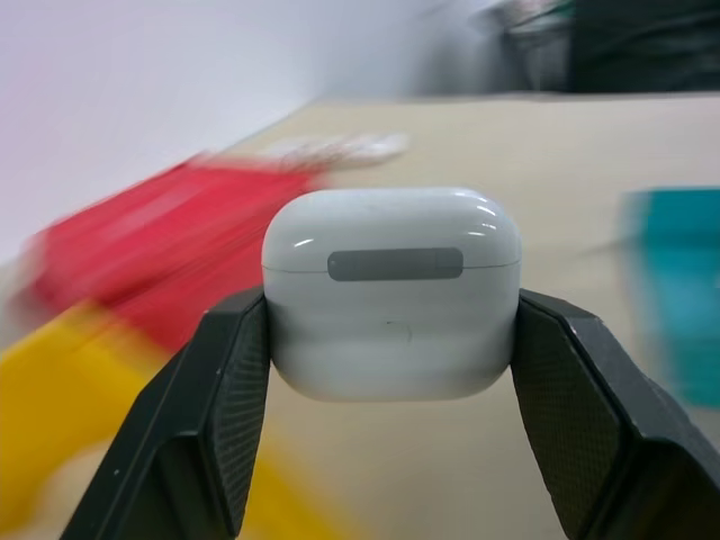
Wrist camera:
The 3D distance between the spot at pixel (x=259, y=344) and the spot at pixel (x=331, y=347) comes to 1.4 cm.
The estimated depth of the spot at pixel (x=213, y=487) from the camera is 6.1 cm.
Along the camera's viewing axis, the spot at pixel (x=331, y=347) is 8.8 cm out.
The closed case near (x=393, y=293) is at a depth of 8.4 cm.
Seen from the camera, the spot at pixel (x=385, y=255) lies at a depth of 8.3 cm.
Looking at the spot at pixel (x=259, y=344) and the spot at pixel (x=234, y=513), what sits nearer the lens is the spot at pixel (x=234, y=513).
